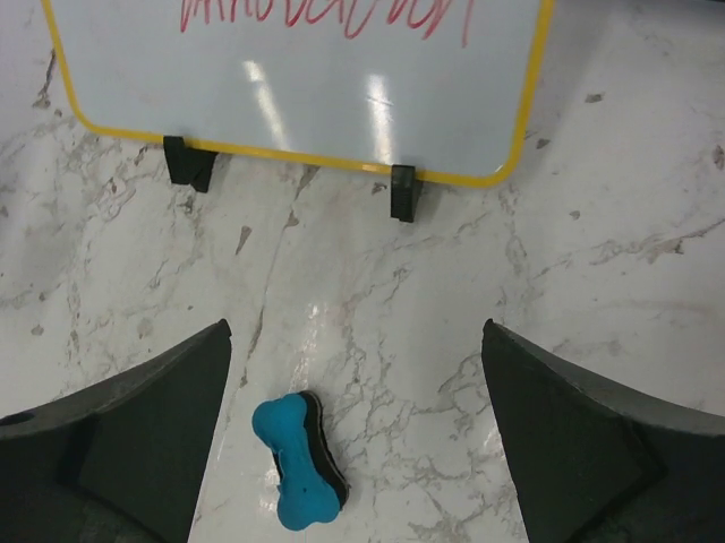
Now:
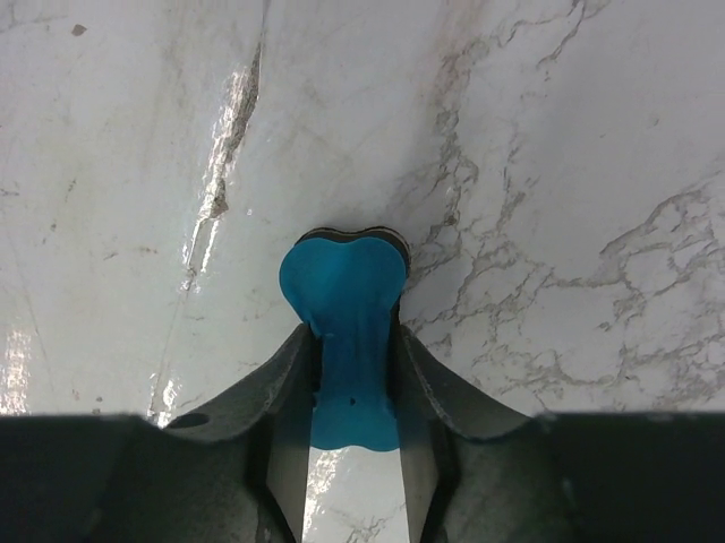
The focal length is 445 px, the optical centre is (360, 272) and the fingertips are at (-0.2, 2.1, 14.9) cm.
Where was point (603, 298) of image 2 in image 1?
[447, 418]
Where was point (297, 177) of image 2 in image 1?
[279, 364]
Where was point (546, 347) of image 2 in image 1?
[422, 453]
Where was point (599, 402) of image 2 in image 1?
[465, 492]
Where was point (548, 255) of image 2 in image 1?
[410, 395]
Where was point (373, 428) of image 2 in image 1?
[321, 506]
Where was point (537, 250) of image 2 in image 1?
[403, 393]
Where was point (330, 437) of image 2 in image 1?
[297, 519]
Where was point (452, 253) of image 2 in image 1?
[359, 398]
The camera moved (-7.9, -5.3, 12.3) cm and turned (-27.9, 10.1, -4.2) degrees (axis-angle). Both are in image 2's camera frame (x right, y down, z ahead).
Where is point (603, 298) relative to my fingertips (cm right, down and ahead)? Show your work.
Same point in image 1: (447, 418)
Lens distortion: small
Corrected for the turn = (447, 418) rotated by (27.9, -10.1, 4.2) degrees = (362, 198)
Parallax in x = 362 − 603 = -241 px
Pixels from centre = 362 − 360 = 2 px
Depth = (focal length × move right − pixels from centre × move ahead) / parallax = (445 × (-7.9) − 2 × 12.3) / (-241) = (-3515.5 − 24.6) / (-241) = -3540.1 / (-241) = 14.7 cm
Right of the camera = (x − centre x) × depth / focal length = (603 − 360) × 14.7 / 445 = 8.0 cm
Down from the camera = (y − centre y) × depth / focal length = (298 − 272) × 14.7 / 445 = 0.9 cm
Offset = (right, down, depth) − fingertips = (8.0, 0.9, 14.7) − (-0.2, 2.1, 14.9) = (8.2, -1.2, -0.2) cm
Between the fingers? no
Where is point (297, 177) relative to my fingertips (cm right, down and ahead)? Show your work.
Same point in image 1: (279, 364)
Lens distortion: small
Corrected for the turn = (279, 364) rotated by (27.9, -10.1, 4.2) degrees = (191, 131)
Parallax in x = 191 − 297 = -106 px
Pixels from centre = 191 − 360 = -169 px
Depth = (focal length × move right − pixels from centre × move ahead) / parallax = (445 × (-7.9) − (-169) × 12.3) / (-106) = (-3515.5 − (-2078.7)) / (-106) = -1436.8 / (-106) = 13.6 cm
Right of the camera = (x − centre x) × depth / focal length = (297 − 360) × 13.6 / 445 = -1.9 cm
Down from the camera = (y − centre y) × depth / focal length = (177 − 272) × 13.6 / 445 = -2.9 cm
Offset = (right, down, depth) − fingertips = (-1.9, -2.9, 13.6) − (-0.2, 2.1, 14.9) = (-1.7, -5.0, -1.3) cm
Between the fingers? no
